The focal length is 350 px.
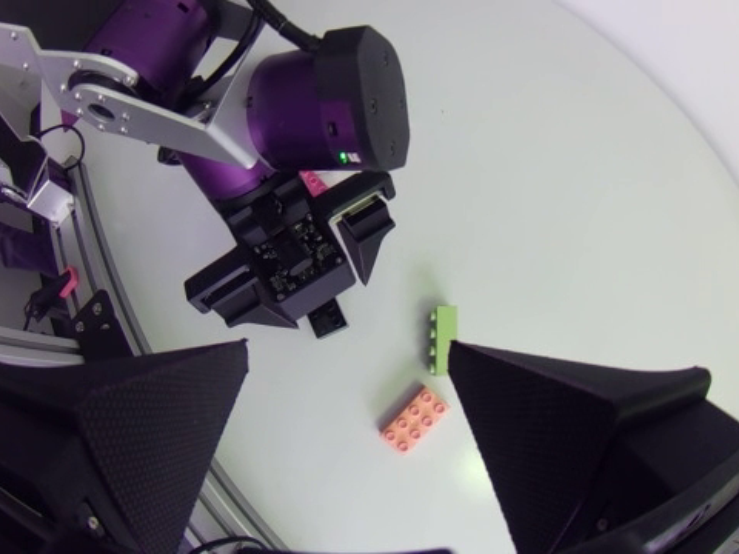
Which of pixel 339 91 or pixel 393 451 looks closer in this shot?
pixel 339 91

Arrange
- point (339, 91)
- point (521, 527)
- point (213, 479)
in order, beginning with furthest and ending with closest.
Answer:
1. point (213, 479)
2. point (339, 91)
3. point (521, 527)

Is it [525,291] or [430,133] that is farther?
[430,133]

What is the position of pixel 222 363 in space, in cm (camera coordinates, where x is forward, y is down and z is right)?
(9.4, 2.6, -4.3)

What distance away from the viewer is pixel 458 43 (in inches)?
16.54

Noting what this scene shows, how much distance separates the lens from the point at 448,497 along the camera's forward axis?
294 millimetres

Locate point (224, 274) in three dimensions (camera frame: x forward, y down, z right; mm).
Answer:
(221, -1, -97)

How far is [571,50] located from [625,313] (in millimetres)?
422

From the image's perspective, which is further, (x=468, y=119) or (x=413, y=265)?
(x=468, y=119)

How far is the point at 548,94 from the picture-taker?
0.392 m

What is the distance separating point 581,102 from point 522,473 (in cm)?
50.7

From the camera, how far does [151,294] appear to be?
14.15 inches

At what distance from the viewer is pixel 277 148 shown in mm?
144

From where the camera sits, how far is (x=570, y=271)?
1.107 feet

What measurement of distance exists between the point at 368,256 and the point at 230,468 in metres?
0.267

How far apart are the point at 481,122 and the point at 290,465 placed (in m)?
0.441

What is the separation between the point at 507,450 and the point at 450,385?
25.3 cm

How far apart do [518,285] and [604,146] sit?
24.4cm

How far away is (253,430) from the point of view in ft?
1.050

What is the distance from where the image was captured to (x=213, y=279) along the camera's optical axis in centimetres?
22.0

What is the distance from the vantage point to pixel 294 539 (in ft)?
0.949

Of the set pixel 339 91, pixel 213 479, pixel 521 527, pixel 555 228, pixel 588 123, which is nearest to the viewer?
pixel 521 527

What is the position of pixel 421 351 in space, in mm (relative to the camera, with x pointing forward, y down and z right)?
(330, 72, 50)
